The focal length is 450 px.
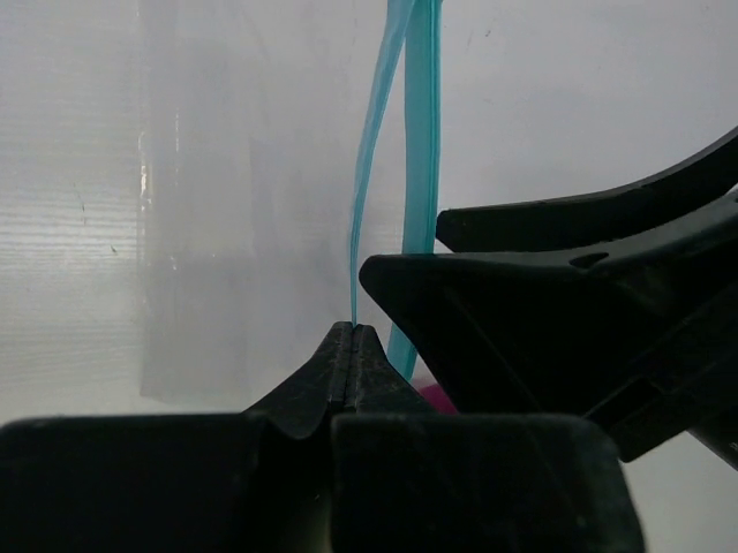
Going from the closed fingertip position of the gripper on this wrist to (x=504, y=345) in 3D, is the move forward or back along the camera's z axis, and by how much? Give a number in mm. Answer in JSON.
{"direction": "back", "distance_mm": 21}

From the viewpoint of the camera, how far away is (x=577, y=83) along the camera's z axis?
364 mm

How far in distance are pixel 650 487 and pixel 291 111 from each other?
455 mm

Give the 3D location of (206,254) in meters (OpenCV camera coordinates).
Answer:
(-0.102, -0.018, 0.279)

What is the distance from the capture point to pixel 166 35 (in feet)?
0.87

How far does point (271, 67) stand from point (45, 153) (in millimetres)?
140

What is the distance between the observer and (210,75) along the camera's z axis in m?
0.27

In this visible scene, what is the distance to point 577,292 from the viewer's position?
0.11m

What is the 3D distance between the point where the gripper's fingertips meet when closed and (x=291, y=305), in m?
0.15

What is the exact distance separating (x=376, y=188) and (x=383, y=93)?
0.07m

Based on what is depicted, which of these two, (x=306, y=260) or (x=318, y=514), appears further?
(x=306, y=260)

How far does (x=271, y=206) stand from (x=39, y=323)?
147mm

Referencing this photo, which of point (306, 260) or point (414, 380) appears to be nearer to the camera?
point (306, 260)

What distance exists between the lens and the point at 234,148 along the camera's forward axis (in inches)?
11.05

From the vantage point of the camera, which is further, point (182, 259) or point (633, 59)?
point (633, 59)

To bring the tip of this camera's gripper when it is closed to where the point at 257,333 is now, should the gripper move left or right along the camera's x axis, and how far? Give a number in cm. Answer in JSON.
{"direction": "left", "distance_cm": 6.8}

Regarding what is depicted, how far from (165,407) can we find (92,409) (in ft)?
0.13

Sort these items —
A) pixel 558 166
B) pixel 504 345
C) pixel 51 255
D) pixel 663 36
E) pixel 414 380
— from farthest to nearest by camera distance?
pixel 663 36 → pixel 558 166 → pixel 414 380 → pixel 51 255 → pixel 504 345

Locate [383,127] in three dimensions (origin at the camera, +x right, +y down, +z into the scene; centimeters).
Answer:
(0.8, -10.8, 31.2)

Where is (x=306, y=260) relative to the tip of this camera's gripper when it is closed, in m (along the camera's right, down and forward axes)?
(-0.038, -0.031, 0.149)

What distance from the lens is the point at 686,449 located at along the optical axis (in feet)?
1.41

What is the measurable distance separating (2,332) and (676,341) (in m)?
0.31

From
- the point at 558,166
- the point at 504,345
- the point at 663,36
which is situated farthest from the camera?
the point at 663,36

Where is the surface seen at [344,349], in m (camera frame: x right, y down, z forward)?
(-0.007, 0.017, 0.116)

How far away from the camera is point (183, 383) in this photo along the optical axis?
27.8cm

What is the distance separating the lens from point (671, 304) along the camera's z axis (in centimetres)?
9.3

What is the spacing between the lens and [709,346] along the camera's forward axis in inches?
3.53
